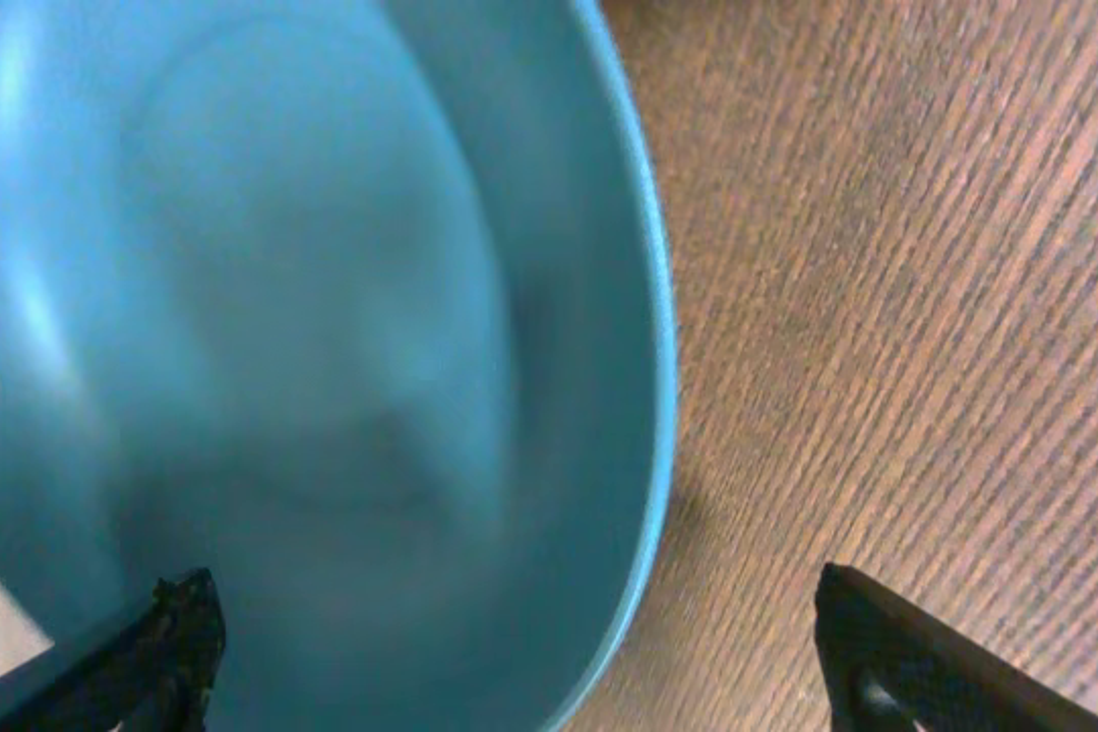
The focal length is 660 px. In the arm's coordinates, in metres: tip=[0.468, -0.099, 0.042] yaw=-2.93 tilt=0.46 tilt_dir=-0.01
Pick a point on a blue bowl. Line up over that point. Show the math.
Blue bowl: at (269, 297)
Going straight down, the gripper lands at: (568, 517)
Offset right in the image: about -0.086 m
Offset up in the image: about 0.027 m
Image right, in the arm's axes = (cos(yaw), sin(yaw)) = (cos(-2.93), sin(-2.93)) = (-0.978, -0.210)
Image up, in the arm's axes = (-sin(yaw), cos(yaw)) = (0.210, -0.978)
Move = offset right * image right + offset up * image up = -0.086 * (-0.978, -0.210) + 0.027 * (0.210, -0.978) = (0.090, -0.008) m
Goal = tip + move = (0.468, -0.099) + (0.090, -0.008) = (0.558, -0.107) m
Distance to move = sqrt(0.090^2 + (-0.008)^2) = 0.090 m
Lined up before moving (within 0.02 m)? 0.090 >= 0.02, so no
